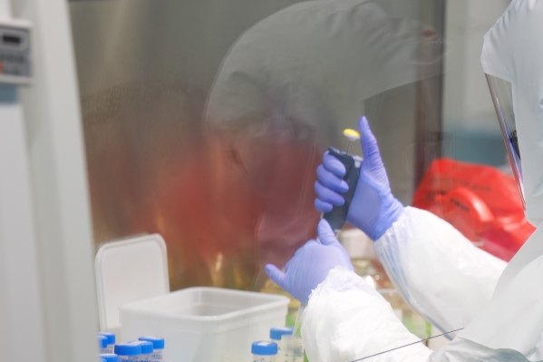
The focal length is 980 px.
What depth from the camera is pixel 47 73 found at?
891 millimetres

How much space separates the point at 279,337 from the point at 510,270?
1.38 feet

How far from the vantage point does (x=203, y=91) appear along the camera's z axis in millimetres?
1547

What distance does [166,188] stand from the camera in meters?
1.64

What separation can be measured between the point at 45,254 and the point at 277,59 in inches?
27.9

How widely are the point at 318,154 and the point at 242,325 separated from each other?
299 millimetres

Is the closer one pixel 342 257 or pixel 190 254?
pixel 342 257

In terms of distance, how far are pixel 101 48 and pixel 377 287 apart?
608 mm

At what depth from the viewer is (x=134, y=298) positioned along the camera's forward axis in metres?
1.57

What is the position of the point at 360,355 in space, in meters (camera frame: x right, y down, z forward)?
(0.11, 0.22, 1.23)

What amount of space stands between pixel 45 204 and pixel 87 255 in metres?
0.06

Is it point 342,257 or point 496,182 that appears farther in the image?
point 496,182

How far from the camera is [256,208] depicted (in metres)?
1.61

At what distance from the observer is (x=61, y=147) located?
90 centimetres

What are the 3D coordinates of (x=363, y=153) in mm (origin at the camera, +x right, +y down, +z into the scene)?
(148, -44, 1563)

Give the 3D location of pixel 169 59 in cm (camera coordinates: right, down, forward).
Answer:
(-16, -19, 155)

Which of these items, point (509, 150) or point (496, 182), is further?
point (496, 182)

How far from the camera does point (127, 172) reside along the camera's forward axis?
1595 millimetres

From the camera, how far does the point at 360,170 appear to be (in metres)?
1.56

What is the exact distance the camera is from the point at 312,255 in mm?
1425

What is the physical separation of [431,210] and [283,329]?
37cm
